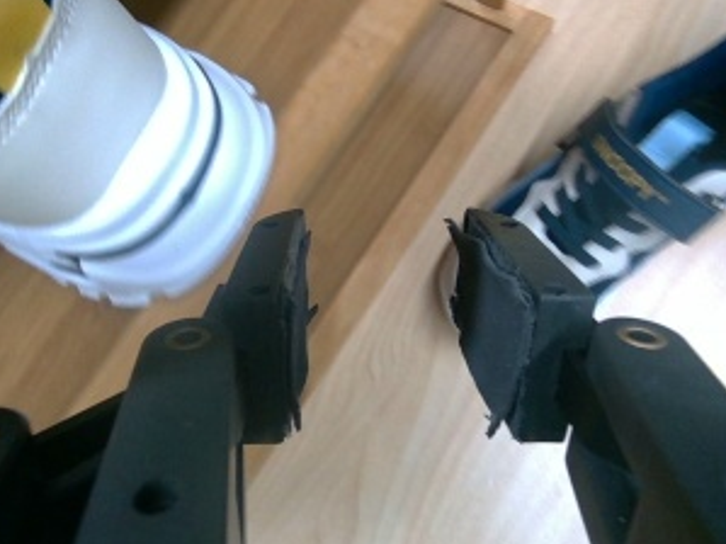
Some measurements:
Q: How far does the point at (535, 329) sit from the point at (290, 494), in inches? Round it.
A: 11 in
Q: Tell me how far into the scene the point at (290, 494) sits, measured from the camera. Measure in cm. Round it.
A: 32 cm
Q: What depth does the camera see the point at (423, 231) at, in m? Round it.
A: 0.35 m
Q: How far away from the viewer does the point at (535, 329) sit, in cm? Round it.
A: 8 cm
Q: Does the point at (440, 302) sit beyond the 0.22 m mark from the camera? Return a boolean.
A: true
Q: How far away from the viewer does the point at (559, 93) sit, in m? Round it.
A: 0.36 m
